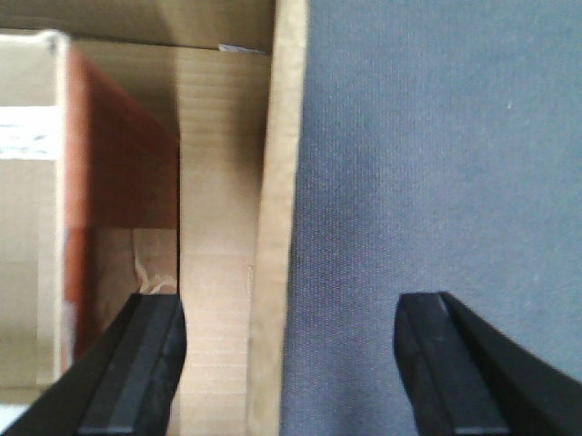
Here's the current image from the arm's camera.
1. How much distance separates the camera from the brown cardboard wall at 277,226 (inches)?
3.2 in
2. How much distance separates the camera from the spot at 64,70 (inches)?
4.3 in
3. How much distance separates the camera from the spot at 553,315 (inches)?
11.4 in
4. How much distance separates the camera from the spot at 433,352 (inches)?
3.4 in
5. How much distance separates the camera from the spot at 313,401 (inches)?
11.2 in
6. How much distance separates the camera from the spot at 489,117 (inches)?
11.6 in
